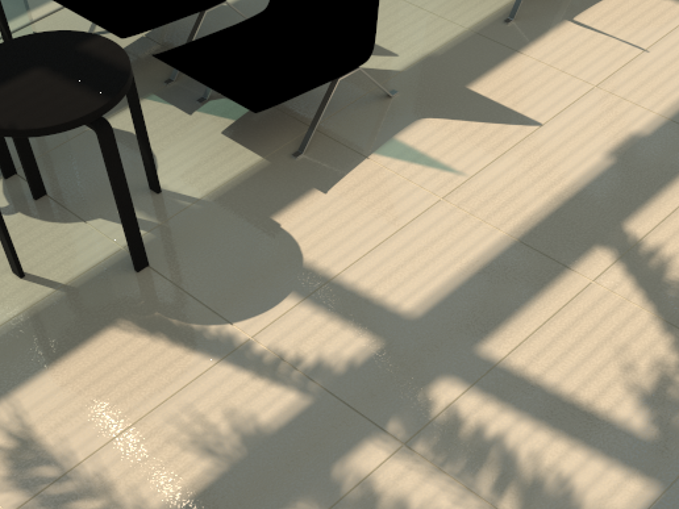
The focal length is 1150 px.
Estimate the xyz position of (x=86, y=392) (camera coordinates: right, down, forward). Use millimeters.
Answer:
(-959, 529, 4388)

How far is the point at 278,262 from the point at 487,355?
1.02m

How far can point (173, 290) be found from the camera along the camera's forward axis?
4785 mm

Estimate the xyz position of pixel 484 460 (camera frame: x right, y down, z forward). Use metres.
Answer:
(0.51, 0.73, 3.99)

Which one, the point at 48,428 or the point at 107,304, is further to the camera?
the point at 107,304

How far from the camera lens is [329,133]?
5522 mm

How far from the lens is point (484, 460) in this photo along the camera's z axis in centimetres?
399

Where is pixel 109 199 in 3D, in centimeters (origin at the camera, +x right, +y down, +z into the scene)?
(-102, -24, 527)

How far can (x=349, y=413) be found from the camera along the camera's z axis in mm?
4205

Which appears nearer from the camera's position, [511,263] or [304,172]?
[511,263]

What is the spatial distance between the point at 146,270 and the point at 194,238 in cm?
26

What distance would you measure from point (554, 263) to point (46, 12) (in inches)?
131

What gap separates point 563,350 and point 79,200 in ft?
7.55

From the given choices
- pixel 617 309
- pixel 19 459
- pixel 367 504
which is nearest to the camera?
pixel 367 504

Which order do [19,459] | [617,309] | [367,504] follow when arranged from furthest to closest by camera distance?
1. [617,309]
2. [19,459]
3. [367,504]

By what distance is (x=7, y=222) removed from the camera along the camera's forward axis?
5.19m

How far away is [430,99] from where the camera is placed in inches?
223

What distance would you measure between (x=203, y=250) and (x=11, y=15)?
6.08ft

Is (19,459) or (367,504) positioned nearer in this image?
(367,504)

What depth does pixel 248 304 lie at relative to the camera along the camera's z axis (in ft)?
15.4

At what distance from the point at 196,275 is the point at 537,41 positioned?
90.9 inches

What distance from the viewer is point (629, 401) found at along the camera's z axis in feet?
13.6

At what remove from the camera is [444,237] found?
491cm
